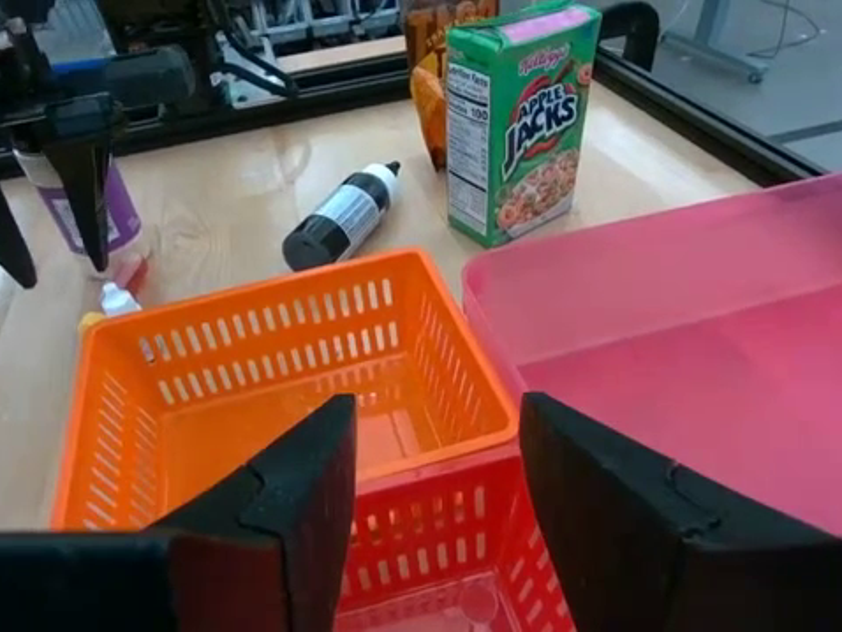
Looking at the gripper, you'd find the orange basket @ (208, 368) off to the left in this shot.
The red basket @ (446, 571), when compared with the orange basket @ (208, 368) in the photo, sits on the right.
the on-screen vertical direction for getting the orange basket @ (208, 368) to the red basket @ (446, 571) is down
